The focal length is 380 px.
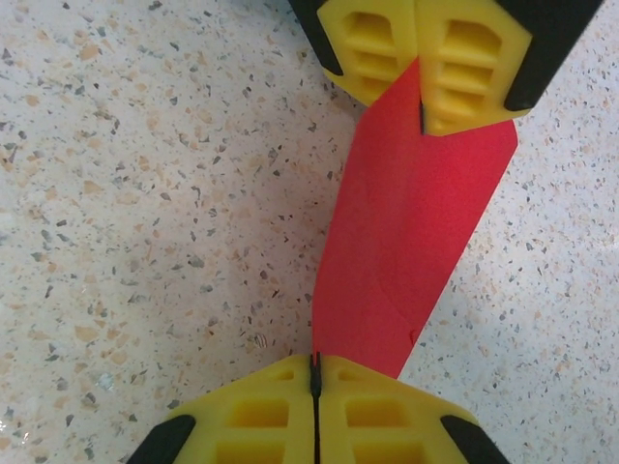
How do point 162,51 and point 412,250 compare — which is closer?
point 162,51

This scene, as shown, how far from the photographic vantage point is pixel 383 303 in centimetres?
12.5

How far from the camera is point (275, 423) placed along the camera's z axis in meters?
0.07

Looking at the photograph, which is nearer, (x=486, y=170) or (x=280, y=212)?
(x=280, y=212)

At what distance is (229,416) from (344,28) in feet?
0.26

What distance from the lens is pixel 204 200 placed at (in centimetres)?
11.2

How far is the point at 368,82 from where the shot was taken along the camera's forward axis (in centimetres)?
9.6

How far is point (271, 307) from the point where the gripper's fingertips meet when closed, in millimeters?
30

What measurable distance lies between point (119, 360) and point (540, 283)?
16.6 centimetres

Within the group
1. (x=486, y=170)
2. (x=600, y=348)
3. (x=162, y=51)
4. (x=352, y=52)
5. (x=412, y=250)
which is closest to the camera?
(x=352, y=52)

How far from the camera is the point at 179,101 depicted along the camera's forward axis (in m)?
0.11

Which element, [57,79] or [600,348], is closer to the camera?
[57,79]

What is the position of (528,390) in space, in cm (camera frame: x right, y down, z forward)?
(9.2, 6.5, 15.8)

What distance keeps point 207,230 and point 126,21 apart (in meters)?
0.06

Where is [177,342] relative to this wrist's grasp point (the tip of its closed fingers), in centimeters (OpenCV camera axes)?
(-3.9, -0.5, 1.3)

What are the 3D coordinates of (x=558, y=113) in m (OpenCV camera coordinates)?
(0.120, -0.059, 0.182)

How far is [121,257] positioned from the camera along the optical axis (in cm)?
10.2

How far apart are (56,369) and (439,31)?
4.54 inches

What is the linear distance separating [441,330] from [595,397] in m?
0.10

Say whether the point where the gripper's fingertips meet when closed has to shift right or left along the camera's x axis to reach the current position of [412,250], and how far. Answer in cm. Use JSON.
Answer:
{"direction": "right", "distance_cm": 3.4}

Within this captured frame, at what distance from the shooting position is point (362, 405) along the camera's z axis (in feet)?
0.23

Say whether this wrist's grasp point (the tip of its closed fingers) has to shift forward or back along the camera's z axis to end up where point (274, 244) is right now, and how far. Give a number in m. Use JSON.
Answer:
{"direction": "forward", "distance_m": 0.027}

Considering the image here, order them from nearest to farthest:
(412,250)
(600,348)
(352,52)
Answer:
(352,52) < (412,250) < (600,348)

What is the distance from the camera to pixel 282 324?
0.12 metres

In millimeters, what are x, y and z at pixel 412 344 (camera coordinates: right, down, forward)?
(37, 39, 136)

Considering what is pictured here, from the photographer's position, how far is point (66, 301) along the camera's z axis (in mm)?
96

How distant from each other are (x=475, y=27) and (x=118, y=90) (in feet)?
0.30
